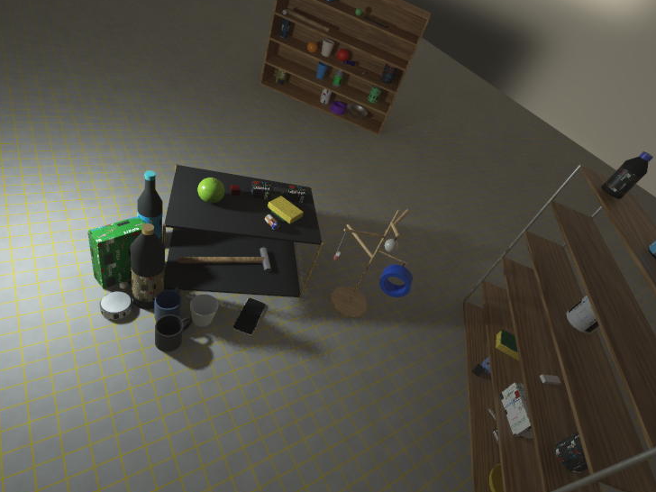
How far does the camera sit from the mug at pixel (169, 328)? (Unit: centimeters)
Roughly 118 centimeters
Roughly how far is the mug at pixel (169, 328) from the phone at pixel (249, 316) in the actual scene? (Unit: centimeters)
Roughly 25 centimeters
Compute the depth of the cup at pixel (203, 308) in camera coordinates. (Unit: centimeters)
Roughly 126 centimeters
